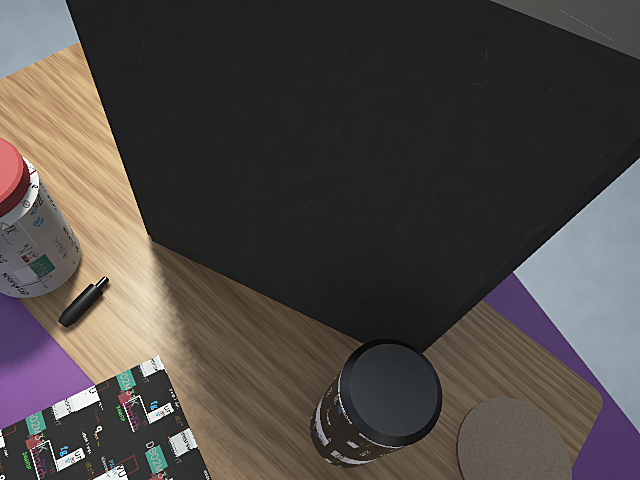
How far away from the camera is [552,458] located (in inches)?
14.03

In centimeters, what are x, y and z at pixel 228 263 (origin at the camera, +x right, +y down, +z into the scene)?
(-7.2, 1.9, 37.3)

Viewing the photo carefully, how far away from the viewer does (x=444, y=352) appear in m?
0.391

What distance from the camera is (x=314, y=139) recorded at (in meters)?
0.218

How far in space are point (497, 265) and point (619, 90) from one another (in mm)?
107

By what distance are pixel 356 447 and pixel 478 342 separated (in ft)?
0.613

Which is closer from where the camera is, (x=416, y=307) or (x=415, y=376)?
(x=415, y=376)

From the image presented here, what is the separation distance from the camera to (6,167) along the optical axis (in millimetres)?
287

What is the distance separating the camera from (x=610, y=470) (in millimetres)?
363

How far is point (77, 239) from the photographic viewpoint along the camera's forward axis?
385 mm

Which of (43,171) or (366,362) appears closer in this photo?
(366,362)

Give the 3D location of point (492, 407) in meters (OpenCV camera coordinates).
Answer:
(0.134, 0.131, 0.369)

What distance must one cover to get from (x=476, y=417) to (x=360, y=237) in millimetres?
195

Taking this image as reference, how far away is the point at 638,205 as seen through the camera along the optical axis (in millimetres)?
1586

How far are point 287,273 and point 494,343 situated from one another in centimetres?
19.2

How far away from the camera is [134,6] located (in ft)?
0.659
